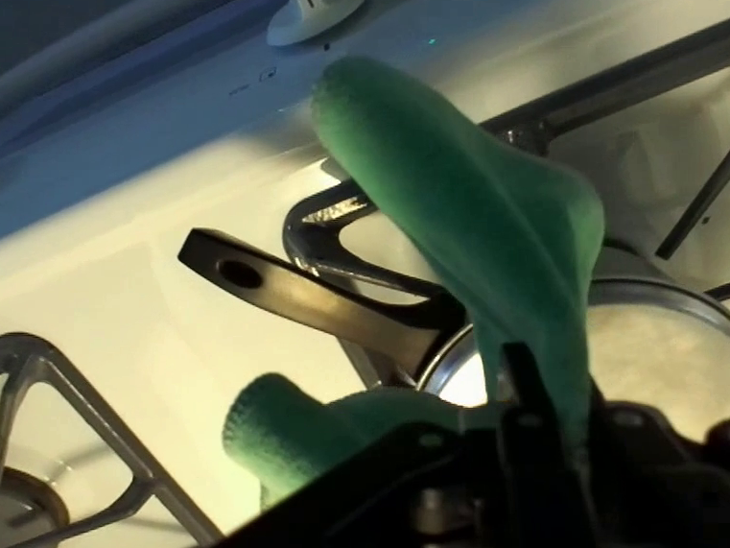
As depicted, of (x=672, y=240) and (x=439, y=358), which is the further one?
(x=672, y=240)

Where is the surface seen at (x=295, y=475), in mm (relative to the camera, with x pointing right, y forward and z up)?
(-15, 157, -45)

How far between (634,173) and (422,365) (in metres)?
0.148

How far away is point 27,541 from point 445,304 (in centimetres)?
33.3

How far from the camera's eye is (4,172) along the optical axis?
1.406ft

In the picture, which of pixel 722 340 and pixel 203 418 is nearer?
pixel 722 340

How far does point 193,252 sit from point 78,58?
0.837 ft

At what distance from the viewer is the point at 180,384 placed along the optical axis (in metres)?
0.404

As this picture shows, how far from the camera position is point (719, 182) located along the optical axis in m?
0.307

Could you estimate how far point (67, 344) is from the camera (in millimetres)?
389

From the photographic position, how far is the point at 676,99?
1.063ft

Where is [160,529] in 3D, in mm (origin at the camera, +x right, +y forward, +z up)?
(-140, 487, -176)

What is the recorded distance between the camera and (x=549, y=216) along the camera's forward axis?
176 mm

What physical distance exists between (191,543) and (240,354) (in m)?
0.185

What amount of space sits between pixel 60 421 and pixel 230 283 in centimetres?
20.8

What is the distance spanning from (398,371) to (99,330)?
0.161m

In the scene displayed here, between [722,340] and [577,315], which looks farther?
[722,340]

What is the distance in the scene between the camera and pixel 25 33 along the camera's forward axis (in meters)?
1.246

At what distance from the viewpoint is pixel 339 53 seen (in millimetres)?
336

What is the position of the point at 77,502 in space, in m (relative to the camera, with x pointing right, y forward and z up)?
(-0.185, 0.462, -0.148)

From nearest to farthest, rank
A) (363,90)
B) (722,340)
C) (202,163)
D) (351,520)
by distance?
(351,520) → (363,90) → (722,340) → (202,163)

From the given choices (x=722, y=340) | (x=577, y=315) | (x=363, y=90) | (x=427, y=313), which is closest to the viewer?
(x=577, y=315)

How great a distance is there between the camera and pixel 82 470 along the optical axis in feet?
1.472
